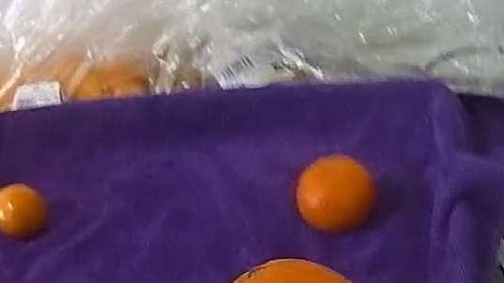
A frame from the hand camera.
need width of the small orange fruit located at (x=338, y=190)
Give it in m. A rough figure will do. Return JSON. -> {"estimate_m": 0.04}
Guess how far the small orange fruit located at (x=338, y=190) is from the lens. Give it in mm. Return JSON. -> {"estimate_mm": 281}
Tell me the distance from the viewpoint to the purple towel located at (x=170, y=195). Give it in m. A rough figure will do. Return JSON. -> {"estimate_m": 0.34}
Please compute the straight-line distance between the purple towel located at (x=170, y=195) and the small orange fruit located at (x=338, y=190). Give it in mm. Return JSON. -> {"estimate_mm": 111}
